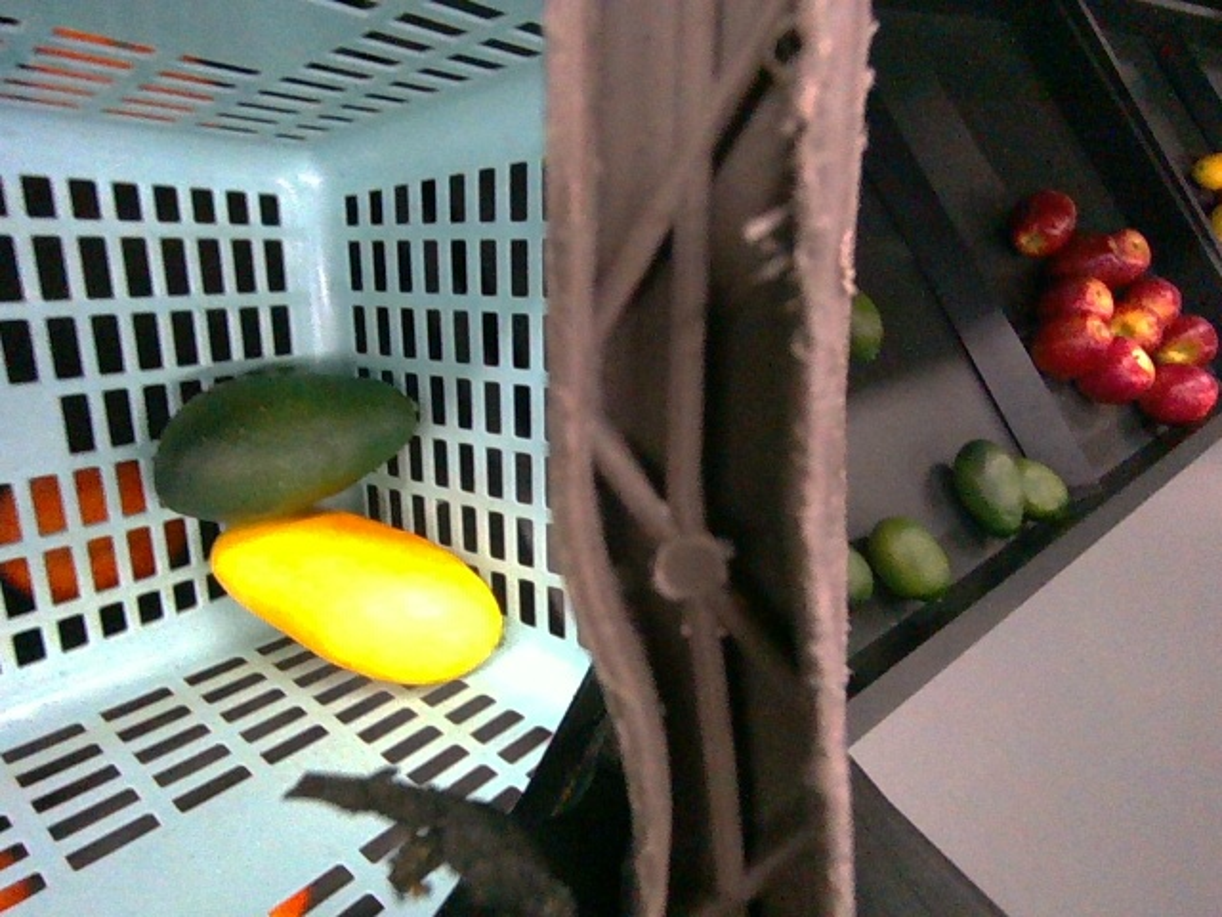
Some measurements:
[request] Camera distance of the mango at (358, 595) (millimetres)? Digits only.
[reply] 278
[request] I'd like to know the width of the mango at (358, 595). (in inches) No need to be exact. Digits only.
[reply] 2
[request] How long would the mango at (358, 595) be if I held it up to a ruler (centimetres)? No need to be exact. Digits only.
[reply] 11
